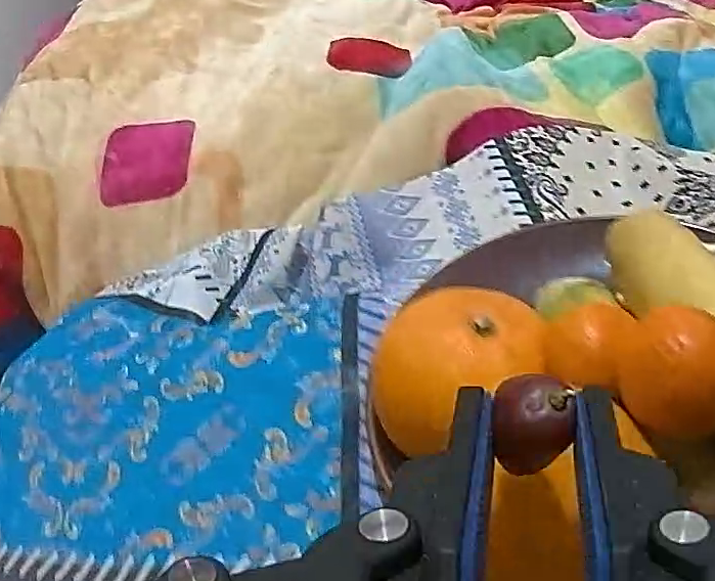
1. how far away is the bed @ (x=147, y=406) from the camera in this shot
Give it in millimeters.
277
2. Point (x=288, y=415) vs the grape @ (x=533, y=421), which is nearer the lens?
grape @ (x=533, y=421)
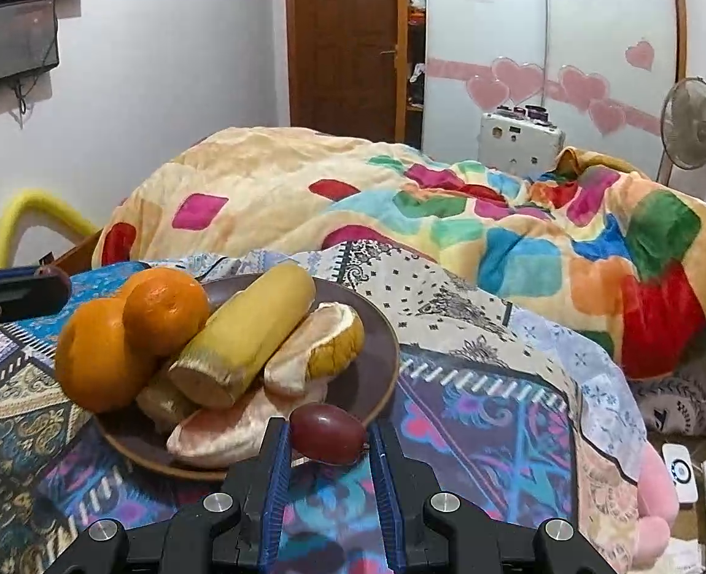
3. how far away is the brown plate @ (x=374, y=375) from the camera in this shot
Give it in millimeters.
210
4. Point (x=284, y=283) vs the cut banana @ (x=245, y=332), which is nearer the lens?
cut banana @ (x=245, y=332)
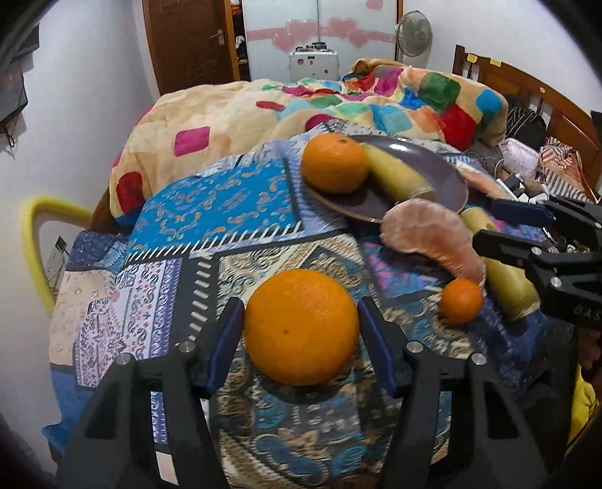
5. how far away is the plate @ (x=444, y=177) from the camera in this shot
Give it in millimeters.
237
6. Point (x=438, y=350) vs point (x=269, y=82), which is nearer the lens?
point (x=438, y=350)
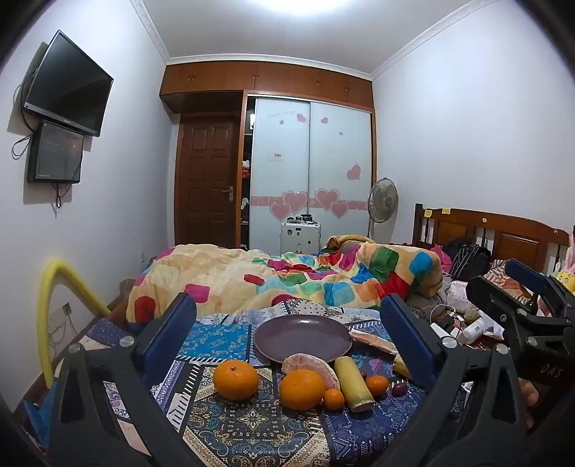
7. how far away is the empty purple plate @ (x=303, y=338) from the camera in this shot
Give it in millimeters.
423
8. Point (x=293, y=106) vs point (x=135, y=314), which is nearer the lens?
point (x=135, y=314)
